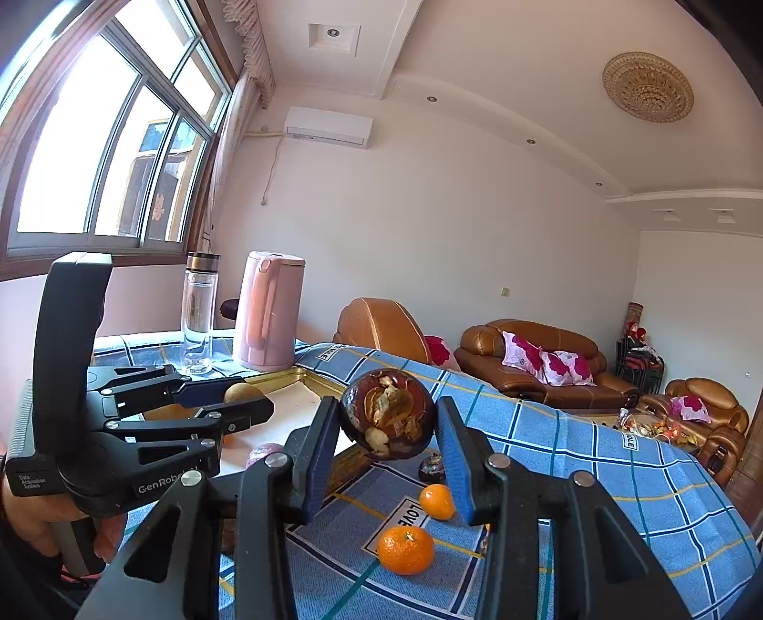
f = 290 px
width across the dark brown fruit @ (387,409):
0.039m
